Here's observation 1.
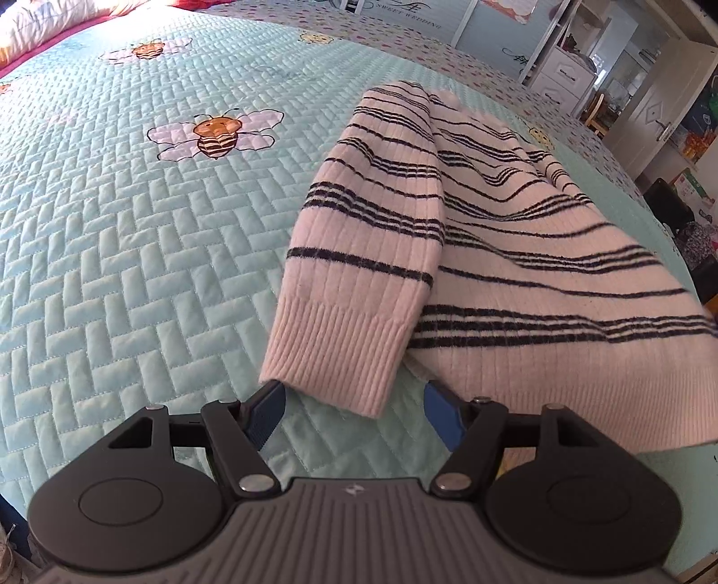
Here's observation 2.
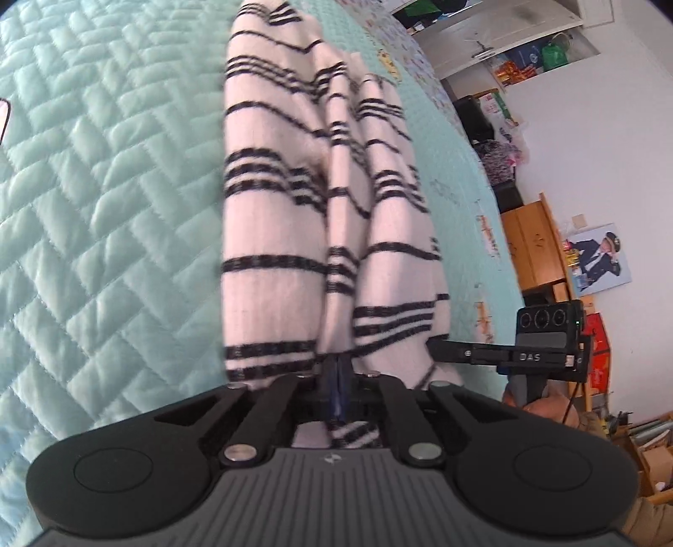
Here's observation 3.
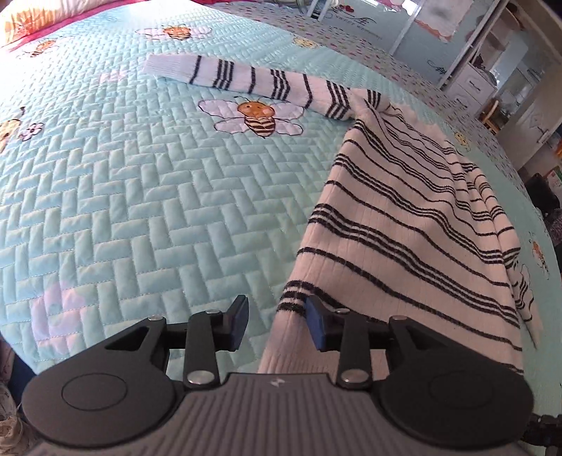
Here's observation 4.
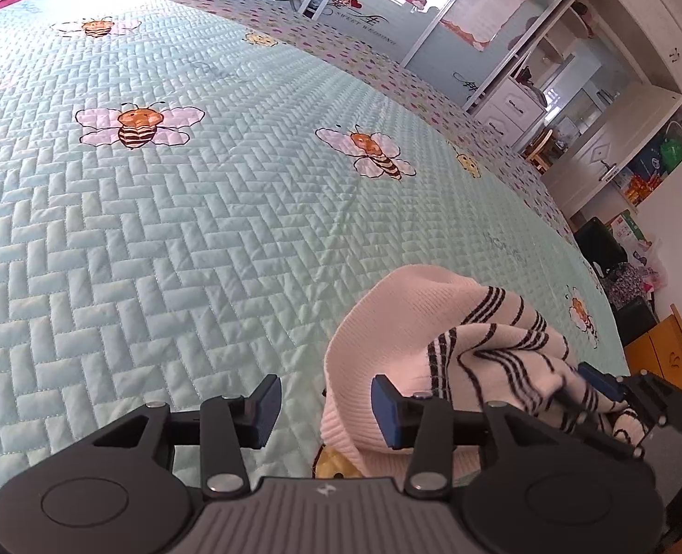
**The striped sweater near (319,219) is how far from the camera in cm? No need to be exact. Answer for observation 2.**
Somewhere near 16 centimetres.

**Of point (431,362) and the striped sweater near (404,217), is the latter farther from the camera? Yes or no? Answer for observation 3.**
yes

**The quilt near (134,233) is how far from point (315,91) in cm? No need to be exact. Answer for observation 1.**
Just about 33 centimetres.

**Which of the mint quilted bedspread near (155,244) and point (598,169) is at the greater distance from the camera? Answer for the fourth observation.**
Point (598,169), I'd say.

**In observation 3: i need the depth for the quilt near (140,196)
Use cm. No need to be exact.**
It's roughly 19 centimetres from the lens.

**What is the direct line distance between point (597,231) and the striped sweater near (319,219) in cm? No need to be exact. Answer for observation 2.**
Close to 212 centimetres.

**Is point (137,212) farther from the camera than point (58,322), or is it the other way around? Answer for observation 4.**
Point (137,212), I'd say.

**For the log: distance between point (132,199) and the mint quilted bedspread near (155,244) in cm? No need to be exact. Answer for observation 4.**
Around 5 centimetres.

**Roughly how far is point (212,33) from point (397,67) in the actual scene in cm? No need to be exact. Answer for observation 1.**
They're about 41 centimetres apart.

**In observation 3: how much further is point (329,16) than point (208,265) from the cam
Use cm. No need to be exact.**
Point (329,16) is 142 centimetres farther back.

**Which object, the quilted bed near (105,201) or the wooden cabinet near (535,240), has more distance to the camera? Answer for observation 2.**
The wooden cabinet is deeper.

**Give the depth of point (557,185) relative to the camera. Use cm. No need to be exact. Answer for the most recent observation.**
264 centimetres or so.

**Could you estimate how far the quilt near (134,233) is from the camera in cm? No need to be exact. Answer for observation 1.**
About 19 centimetres.

